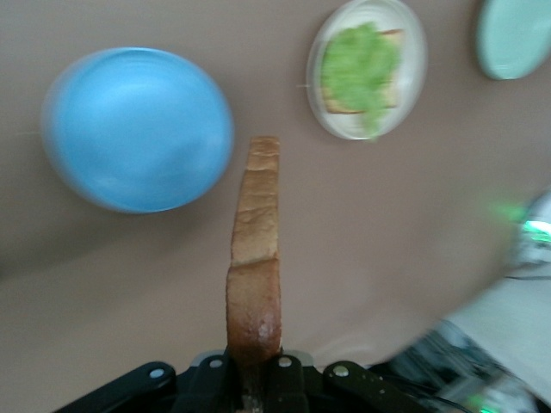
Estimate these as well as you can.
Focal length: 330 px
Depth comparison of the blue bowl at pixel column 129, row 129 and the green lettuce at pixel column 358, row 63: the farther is the green lettuce.
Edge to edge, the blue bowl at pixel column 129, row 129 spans 9 in.
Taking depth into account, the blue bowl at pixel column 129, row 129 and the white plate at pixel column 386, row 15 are 16 in apart.
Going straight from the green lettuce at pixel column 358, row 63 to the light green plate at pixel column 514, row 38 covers 14 in.
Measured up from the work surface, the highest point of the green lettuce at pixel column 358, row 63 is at 1 in.
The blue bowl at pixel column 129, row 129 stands 1 in high.
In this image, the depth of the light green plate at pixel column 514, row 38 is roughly 24 in.
